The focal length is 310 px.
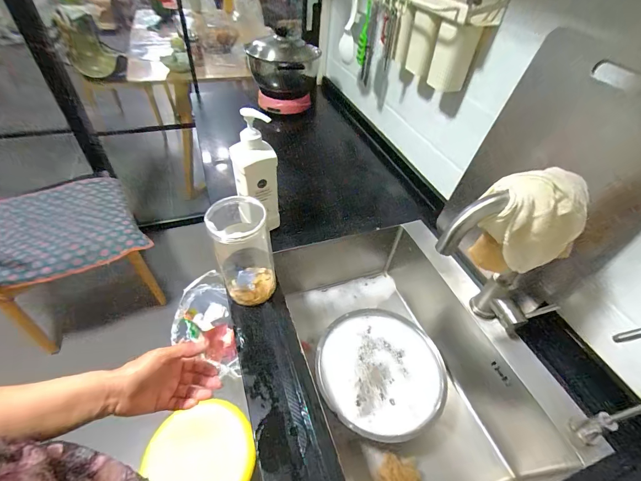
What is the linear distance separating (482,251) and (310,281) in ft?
1.73

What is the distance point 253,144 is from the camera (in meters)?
0.63

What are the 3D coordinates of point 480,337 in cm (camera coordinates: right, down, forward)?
(38.4, 23.4, 75.1)

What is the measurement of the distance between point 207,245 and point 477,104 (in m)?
1.61

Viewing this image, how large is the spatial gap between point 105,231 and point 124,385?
928 millimetres

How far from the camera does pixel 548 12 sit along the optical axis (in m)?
0.51

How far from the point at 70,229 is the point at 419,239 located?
1.20 m

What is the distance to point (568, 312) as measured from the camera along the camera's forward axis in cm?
54.3

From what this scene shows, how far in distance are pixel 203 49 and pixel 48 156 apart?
97.6 centimetres

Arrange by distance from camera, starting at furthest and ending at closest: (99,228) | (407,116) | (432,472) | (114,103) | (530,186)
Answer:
(114,103) > (99,228) > (407,116) > (432,472) > (530,186)

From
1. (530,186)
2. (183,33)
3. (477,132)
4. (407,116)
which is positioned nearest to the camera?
(530,186)

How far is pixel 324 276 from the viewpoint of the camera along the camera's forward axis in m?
0.92

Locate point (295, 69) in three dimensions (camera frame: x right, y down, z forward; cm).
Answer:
(-8.4, -57.2, 104.9)

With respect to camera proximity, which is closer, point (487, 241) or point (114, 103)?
point (487, 241)

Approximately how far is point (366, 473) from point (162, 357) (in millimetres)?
459

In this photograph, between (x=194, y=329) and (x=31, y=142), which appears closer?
(x=194, y=329)

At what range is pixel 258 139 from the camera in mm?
633

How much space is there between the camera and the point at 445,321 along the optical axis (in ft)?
2.64

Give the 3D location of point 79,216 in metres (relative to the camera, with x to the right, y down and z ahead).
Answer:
(-0.888, -0.088, 1.152)

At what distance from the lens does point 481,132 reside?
0.73 m

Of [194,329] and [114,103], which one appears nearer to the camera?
[194,329]

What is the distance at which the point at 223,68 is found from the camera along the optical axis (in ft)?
5.78

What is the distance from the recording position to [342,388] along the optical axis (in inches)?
24.55
